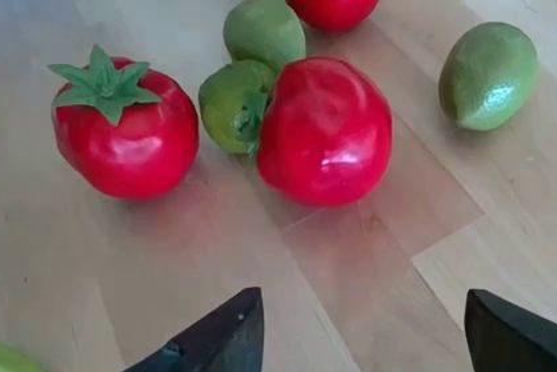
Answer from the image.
1. Assuming the lens faces north, is the red tomato at (x=325, y=131) west or east of the green fruit at (x=489, y=72)?
west
2. To check whether a tray fits between them, you run a ruler from the red tomato at (x=325, y=131) toward the green fruit at (x=489, y=72). Which way in the picture does it point, left or right?
right
3. After applying np.flipud to the image, which would appear lower, the green fruit at (x=489, y=72) or the red tomato at (x=325, y=131)?
the green fruit
